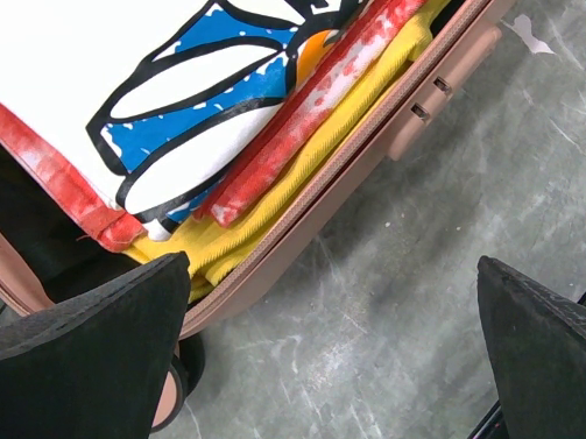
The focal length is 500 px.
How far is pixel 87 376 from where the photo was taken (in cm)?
9.9

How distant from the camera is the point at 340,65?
25.8 cm

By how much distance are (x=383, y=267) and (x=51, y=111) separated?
20.9 centimetres

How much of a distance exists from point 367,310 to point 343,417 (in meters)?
0.069

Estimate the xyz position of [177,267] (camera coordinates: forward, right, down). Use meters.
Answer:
(0.149, -0.032, 0.014)

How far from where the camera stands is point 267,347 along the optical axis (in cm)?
33.6

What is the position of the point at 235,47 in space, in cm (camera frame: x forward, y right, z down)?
(25.4, -2.8, -8.7)

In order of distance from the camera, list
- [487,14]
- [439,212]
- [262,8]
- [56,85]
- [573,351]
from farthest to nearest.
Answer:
[439,212], [56,85], [262,8], [487,14], [573,351]

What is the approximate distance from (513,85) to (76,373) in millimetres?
295

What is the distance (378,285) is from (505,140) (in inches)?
4.80

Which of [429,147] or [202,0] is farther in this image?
[429,147]

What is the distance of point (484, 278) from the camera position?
13.6cm

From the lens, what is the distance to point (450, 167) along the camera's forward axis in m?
0.310

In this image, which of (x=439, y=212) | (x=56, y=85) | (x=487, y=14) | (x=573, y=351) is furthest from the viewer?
(x=439, y=212)

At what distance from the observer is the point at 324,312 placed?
32.7 cm

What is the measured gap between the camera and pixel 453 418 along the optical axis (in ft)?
0.970

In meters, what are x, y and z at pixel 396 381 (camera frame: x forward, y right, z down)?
(0.309, 0.065, 0.100)

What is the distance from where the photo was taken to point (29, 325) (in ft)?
0.321

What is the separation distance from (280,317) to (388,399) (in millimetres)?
86

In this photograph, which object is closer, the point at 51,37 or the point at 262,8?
the point at 262,8

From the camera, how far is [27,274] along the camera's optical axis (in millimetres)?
276

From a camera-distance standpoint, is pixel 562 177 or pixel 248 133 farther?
pixel 562 177

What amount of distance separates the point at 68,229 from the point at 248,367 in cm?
14.1
